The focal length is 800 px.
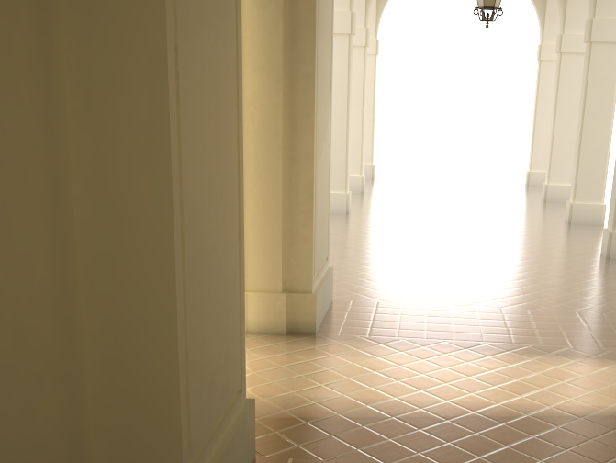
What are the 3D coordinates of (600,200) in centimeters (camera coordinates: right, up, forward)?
(605, 65, 1644)

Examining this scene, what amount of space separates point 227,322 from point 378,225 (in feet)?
36.7

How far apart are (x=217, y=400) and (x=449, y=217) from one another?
13101 millimetres

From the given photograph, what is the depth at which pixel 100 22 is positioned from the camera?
11.8 feet

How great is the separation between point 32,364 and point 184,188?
105cm

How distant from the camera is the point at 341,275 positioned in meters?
11.2

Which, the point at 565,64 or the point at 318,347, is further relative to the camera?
the point at 565,64

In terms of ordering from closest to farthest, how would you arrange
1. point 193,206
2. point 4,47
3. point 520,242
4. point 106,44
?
point 4,47
point 106,44
point 193,206
point 520,242

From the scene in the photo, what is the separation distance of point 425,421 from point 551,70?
1951 centimetres

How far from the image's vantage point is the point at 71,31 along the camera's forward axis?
3.63 metres

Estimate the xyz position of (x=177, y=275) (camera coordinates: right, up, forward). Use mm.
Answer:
(-597, -205, 3761)

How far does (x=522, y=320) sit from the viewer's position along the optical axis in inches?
353

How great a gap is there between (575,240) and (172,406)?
12.1 meters

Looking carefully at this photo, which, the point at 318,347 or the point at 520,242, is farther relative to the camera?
the point at 520,242

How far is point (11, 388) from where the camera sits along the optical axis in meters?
3.18

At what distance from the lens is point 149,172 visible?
367 centimetres

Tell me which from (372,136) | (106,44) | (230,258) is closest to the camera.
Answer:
(106,44)

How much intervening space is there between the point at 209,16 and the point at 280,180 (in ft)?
12.8

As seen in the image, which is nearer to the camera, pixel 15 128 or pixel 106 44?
pixel 15 128

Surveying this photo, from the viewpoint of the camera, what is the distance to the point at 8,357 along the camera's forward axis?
316 centimetres

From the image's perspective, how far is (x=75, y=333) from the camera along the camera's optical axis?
148 inches

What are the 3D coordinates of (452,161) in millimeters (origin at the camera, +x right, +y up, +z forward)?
(5880, 2838, 33081)

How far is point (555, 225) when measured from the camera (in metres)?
16.3
